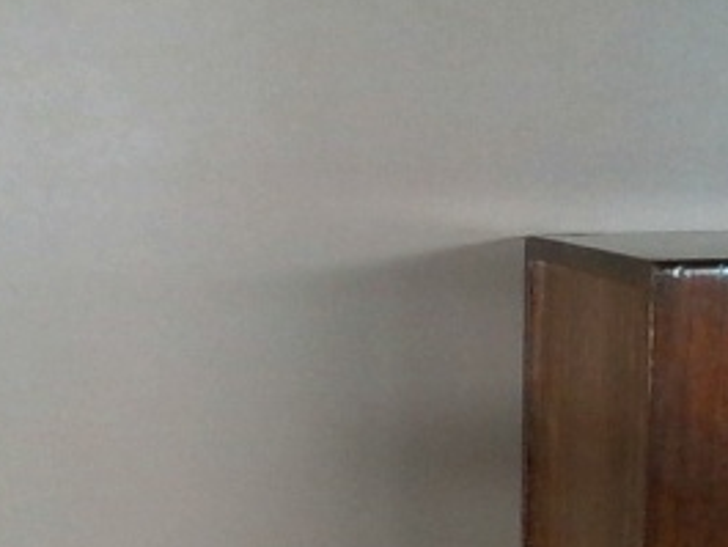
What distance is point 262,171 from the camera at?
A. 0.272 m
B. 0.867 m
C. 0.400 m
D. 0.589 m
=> D. 0.589 m
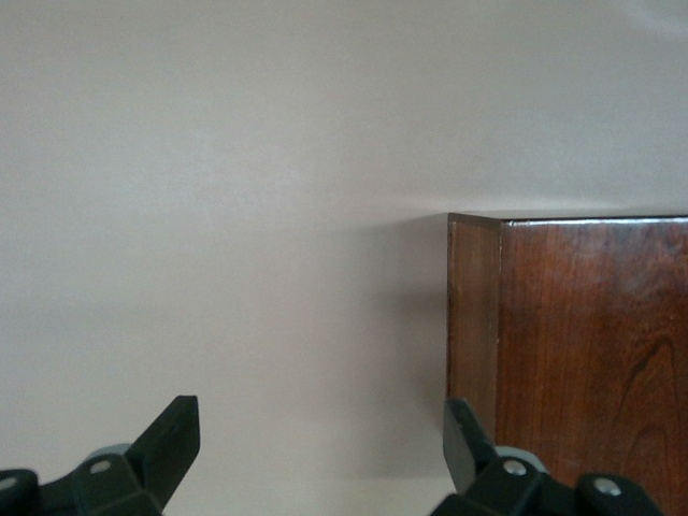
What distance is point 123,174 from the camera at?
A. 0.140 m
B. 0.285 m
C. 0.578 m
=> C. 0.578 m
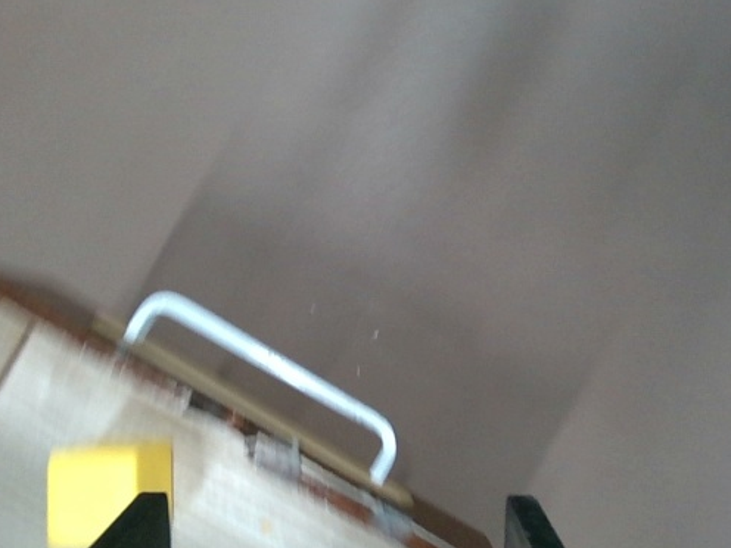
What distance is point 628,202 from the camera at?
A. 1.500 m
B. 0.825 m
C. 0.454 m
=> C. 0.454 m
